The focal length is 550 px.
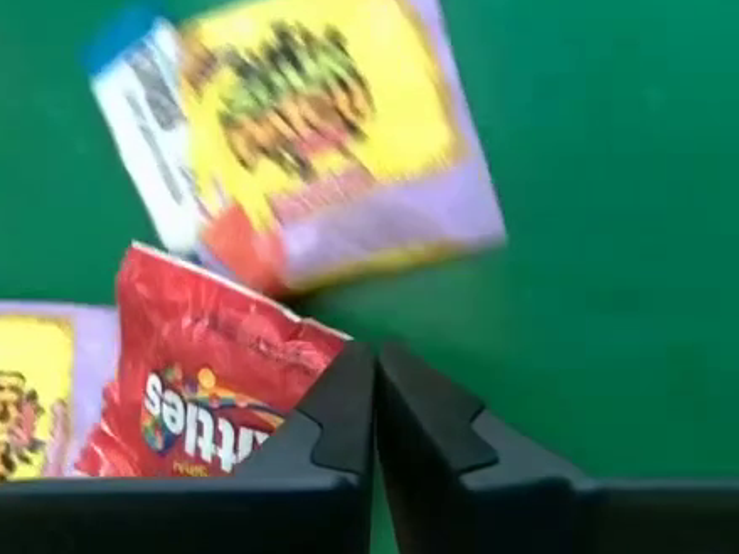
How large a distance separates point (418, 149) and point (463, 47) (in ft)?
0.10

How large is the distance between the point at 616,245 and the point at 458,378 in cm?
4.5

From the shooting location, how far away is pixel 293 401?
129 millimetres

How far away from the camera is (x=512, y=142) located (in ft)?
0.43

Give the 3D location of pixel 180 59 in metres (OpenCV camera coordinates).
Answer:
(-0.056, -0.064, 0.157)

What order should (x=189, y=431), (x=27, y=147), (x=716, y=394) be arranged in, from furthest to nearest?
(x=27, y=147) > (x=189, y=431) > (x=716, y=394)

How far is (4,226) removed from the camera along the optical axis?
18.4 centimetres

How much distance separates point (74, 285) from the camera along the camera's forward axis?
0.558 feet

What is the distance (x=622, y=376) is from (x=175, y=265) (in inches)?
4.32

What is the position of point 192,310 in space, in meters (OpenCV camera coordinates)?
(-0.046, 0.009, 0.139)

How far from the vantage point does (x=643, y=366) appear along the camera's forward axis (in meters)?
0.12

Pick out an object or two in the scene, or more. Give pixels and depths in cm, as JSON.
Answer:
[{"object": "red packet", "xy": [207, 401], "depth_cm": 13.6}]

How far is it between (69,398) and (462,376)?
0.11 m

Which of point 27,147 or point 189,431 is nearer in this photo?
point 189,431

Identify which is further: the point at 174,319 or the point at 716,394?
the point at 174,319

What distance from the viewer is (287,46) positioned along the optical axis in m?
0.14

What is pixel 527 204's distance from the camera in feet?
0.42

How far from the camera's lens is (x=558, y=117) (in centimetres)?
12.9
